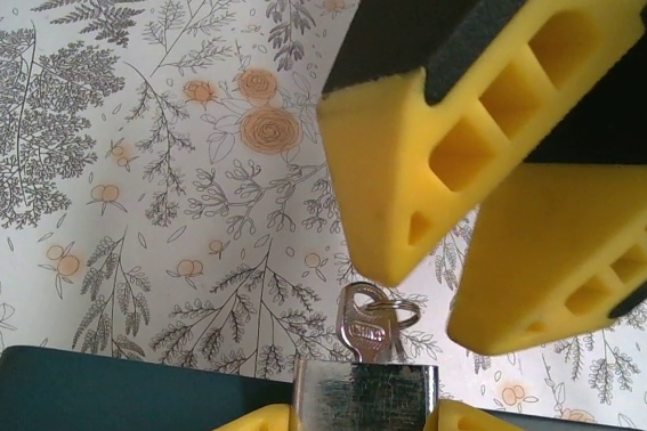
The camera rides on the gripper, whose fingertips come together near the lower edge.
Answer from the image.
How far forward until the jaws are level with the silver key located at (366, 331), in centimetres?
1.2 cm
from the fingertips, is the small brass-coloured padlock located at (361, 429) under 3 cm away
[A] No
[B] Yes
B
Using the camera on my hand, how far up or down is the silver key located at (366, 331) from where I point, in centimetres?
up by 1.6 cm
